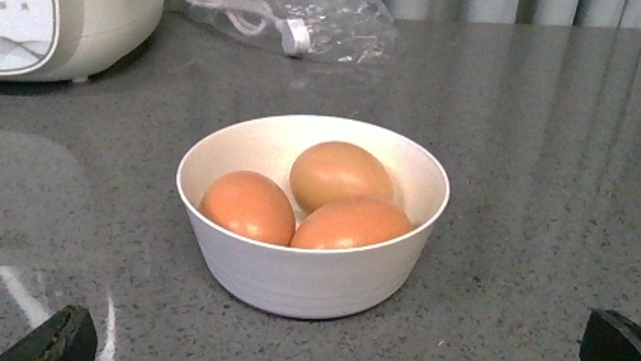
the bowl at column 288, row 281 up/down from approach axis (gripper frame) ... 7.7 cm down
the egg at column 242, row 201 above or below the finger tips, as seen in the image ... above
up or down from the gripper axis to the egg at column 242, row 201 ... down
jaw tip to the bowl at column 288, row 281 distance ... 13.2 cm
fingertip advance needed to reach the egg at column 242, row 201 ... 14.4 cm
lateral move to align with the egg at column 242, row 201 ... 2.4 cm left
